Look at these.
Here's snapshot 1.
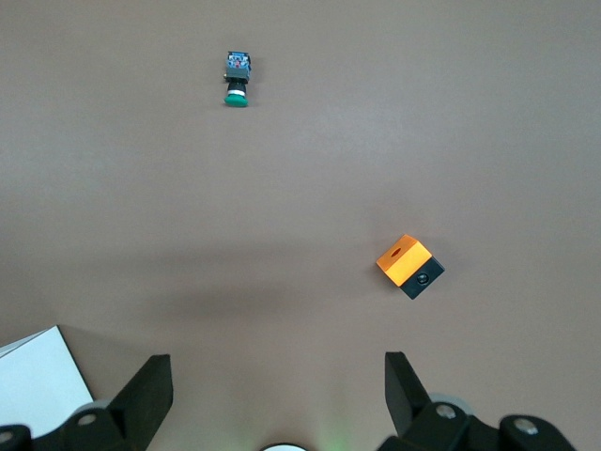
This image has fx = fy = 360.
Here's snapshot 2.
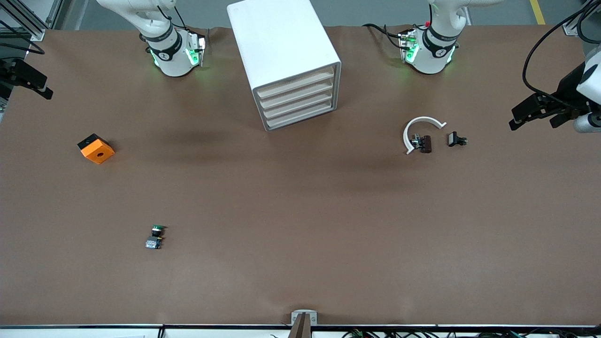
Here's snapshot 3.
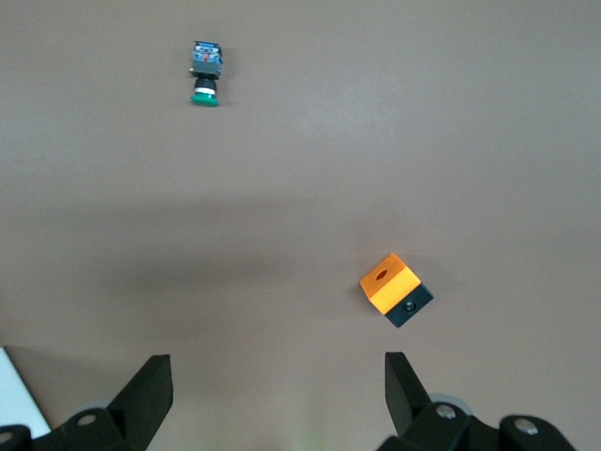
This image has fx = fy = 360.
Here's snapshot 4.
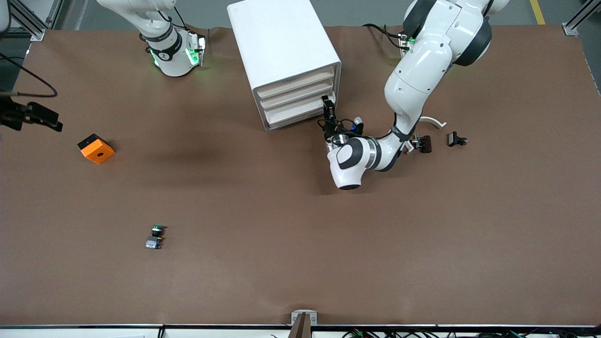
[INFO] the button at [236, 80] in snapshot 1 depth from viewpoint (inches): 22.8
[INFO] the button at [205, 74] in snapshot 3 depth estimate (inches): 19.4
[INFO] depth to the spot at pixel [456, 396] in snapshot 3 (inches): 25.0
